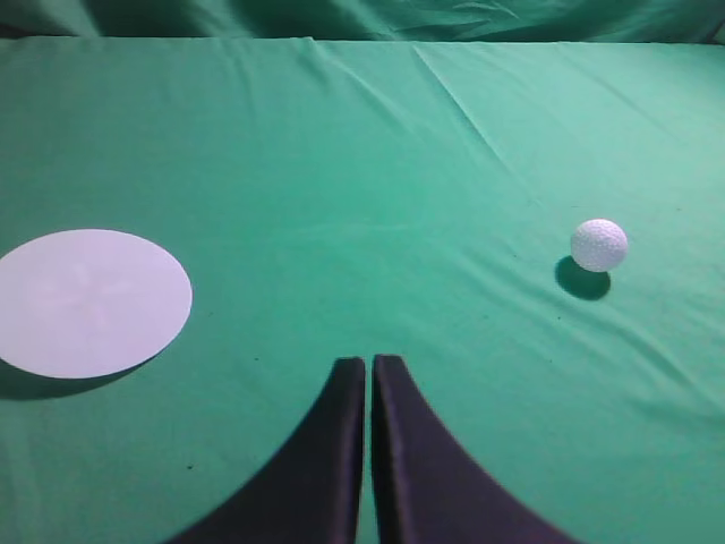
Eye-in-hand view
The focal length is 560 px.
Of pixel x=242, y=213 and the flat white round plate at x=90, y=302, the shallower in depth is the flat white round plate at x=90, y=302.
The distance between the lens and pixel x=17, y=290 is 32.9 cm.
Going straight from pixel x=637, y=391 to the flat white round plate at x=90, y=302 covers 33.8 cm.
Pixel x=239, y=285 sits 37.5 cm from the camera.
